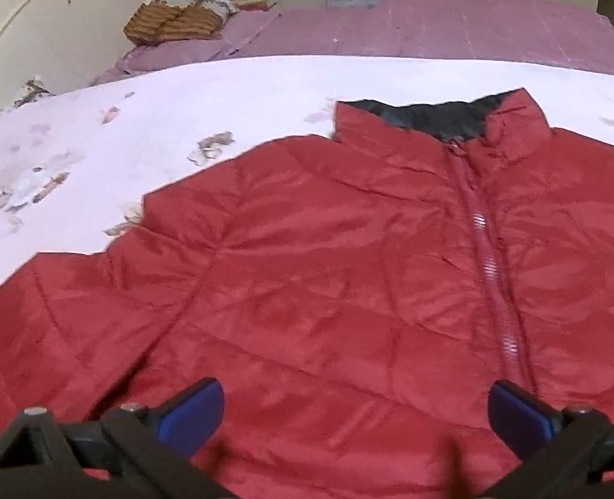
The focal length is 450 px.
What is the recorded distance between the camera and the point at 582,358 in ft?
0.625

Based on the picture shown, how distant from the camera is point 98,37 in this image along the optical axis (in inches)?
52.36

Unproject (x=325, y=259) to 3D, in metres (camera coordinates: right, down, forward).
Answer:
(0.011, 0.006, 0.265)

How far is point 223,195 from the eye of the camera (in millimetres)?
316

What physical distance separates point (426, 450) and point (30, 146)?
1.926 feet

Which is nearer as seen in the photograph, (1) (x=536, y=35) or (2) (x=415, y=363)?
(2) (x=415, y=363)

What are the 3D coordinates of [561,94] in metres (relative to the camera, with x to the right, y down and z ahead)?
(0.275, -0.179, 0.415)

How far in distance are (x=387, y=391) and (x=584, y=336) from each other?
0.111m

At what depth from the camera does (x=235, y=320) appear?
24.3 cm

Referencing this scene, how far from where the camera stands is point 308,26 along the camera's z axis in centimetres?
160.0

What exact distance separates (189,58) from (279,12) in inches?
24.97

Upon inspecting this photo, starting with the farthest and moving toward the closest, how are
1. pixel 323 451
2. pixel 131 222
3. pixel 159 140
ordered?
pixel 159 140
pixel 131 222
pixel 323 451

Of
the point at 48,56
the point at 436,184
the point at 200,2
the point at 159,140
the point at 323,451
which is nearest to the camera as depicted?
the point at 323,451

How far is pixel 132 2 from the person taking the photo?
4.831 feet

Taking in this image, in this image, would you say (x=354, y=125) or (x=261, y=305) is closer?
(x=261, y=305)

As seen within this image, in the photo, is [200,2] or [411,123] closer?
[411,123]

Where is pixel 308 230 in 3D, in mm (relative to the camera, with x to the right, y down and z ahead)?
(1, -12, 280)

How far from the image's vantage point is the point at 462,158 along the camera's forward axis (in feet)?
1.074

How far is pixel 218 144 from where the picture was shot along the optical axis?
411 mm

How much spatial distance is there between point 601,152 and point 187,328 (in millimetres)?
344

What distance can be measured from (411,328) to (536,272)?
3.34 inches

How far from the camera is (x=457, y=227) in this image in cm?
26.9

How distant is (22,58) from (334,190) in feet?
4.092
